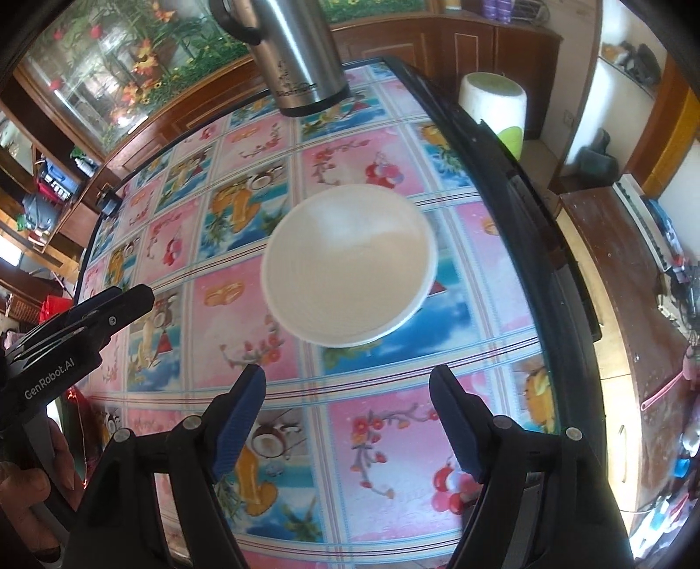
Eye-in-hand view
What's the length of the vector from the spot at pixel x=260, y=244 to the spot at pixel x=407, y=226 (m)? ~0.153 metres
What's the straight distance from the spot at pixel x=430, y=514 over to the spot at pixel x=410, y=518 (m)? About 0.015 metres, straight-line.
Let me know whether the spot at pixel x=173, y=254 is farther from the camera than 0.13 metres. yes
Quick one: depth of the spot at pixel x=191, y=268 (m)? Maybe 0.283 metres.
distance camera the spot at pixel x=260, y=244
(in m) Approximately 0.267 metres.
